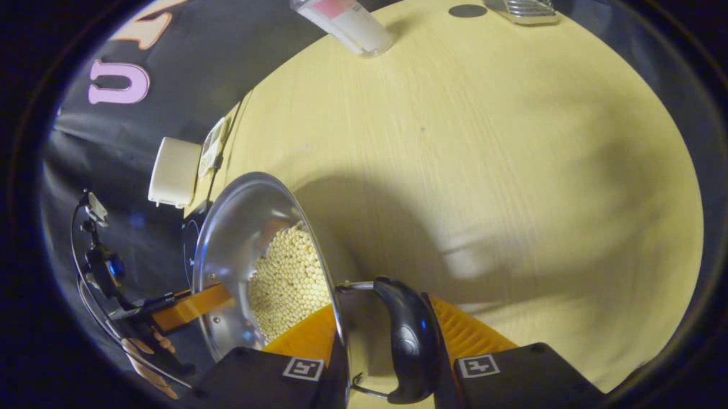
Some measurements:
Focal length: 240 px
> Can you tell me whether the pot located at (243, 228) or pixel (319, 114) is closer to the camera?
pot located at (243, 228)
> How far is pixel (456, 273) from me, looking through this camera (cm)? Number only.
15.8
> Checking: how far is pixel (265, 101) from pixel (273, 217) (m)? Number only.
0.343
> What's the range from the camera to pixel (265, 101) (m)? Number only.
0.416
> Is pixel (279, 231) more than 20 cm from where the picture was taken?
Yes.
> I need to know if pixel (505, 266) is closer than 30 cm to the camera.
Yes.
